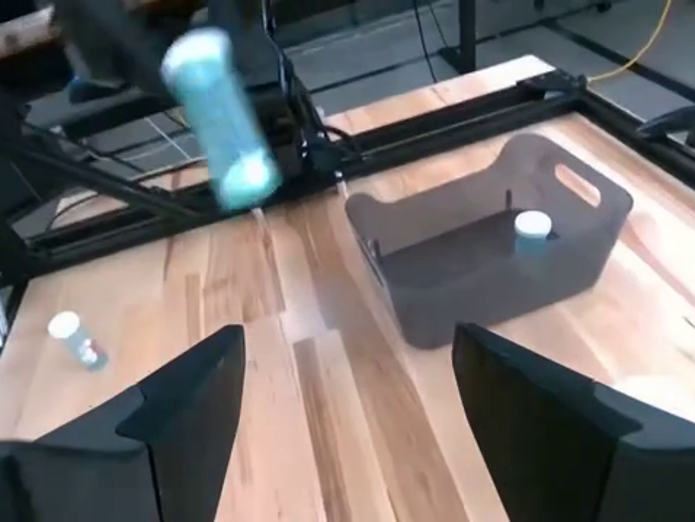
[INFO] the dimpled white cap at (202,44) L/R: left
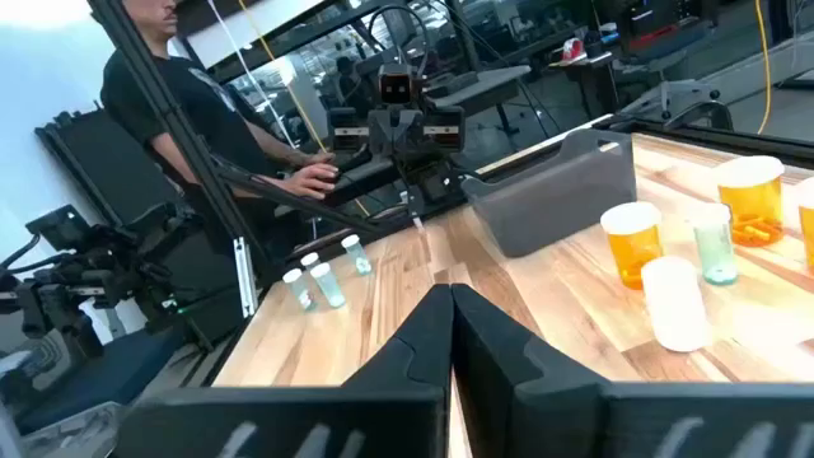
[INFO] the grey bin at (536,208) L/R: right
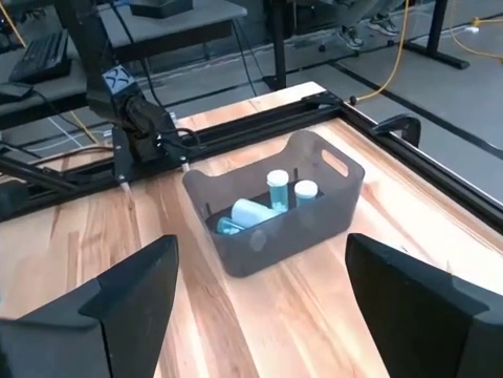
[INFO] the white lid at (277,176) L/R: right
